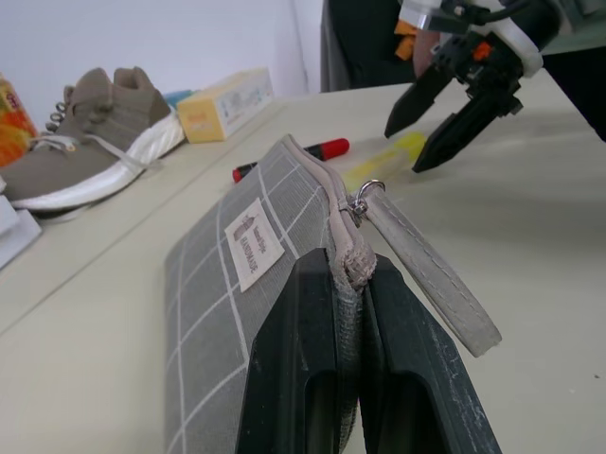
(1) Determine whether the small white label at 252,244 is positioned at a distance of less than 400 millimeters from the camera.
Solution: Yes.
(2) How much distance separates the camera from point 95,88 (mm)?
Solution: Roughly 411 millimeters.
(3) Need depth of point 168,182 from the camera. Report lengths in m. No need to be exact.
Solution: Roughly 0.42 meters.
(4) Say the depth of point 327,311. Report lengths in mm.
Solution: Roughly 67 millimeters.
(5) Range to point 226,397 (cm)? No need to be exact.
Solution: Roughly 13 centimeters.
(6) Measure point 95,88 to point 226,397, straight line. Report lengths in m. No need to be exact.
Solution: Roughly 0.41 meters.
